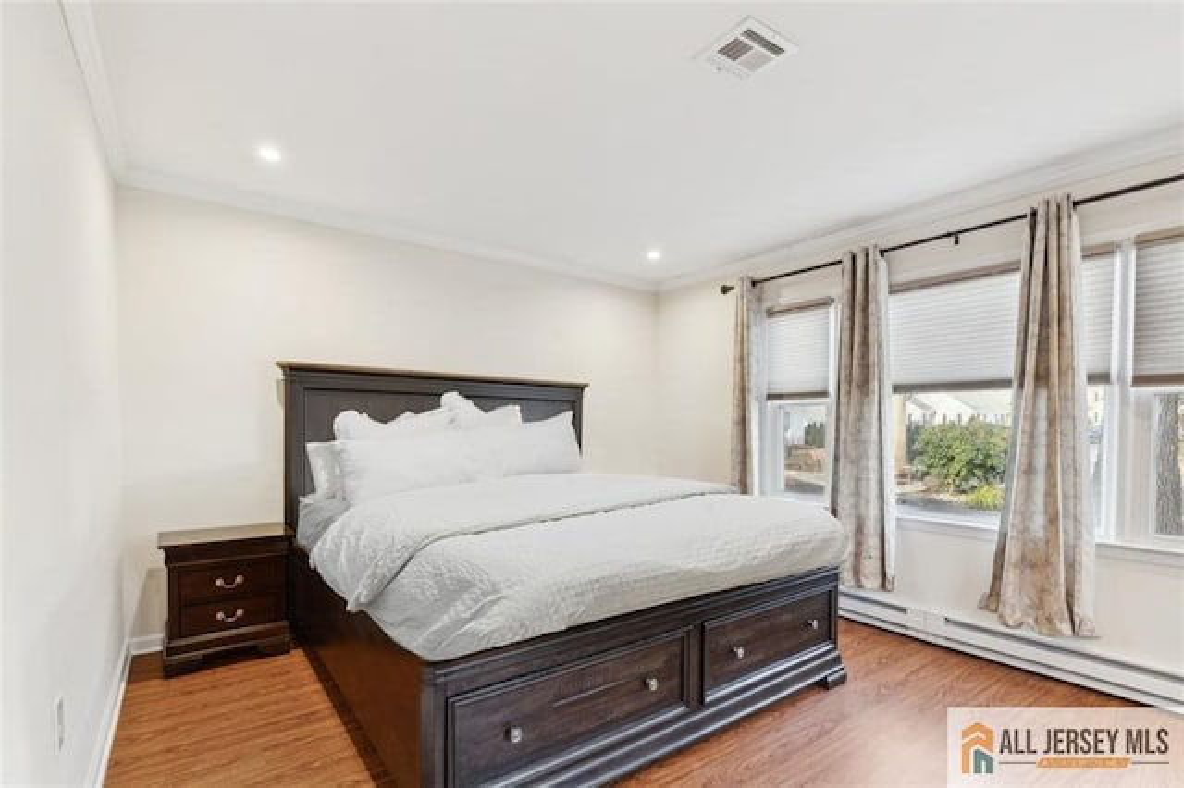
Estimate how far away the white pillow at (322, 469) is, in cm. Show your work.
Edges: (319, 441), (329, 498)
Real size ≈ 31.2 cm
Size in the image = √((329 − 319)² + (498 − 441)²) = 58 px
Focal length ≈ 570 px
Distance from the camera = focal length × real size / size in the image = 570 × 31.2 / 58 = 306.6 cm
